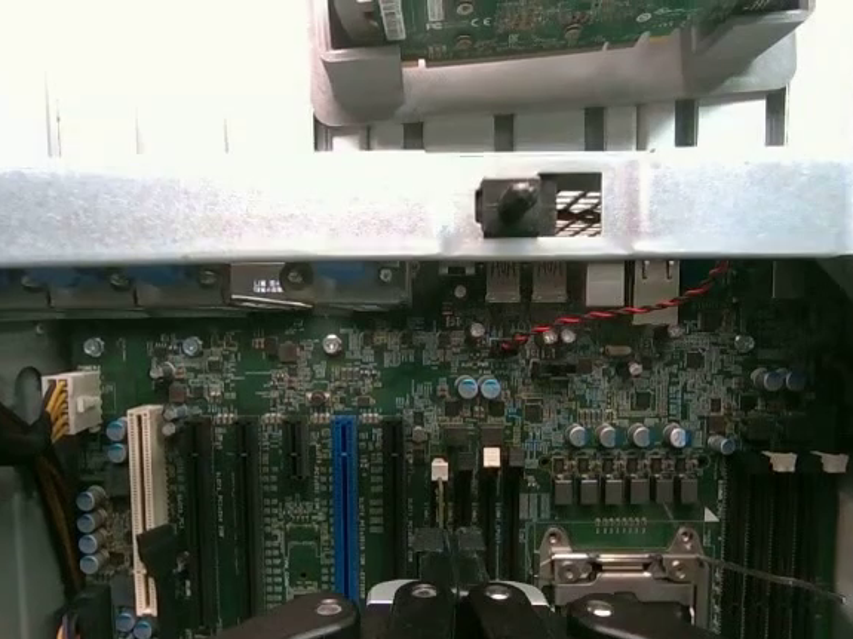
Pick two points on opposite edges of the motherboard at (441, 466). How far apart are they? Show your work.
Physical size ≈ 30.4 cm
Edges: (78, 469), (818, 464)
Apparent size = sqrt((818 - 78)^2 + (469 - 464)^2) = 740 px
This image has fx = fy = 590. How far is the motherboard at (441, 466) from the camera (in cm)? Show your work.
Distance from the camera = focal length * physical size / apparent size = 590 * 30.4 / 740 = 24.2 cm
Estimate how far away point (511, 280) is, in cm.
22.6
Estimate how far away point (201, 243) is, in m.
0.093
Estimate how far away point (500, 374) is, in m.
0.245
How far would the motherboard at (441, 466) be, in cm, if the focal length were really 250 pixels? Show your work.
Distance from the camera = focal length * physical size / apparent size = 250 * 30.4 / 740 = 10.3 cm
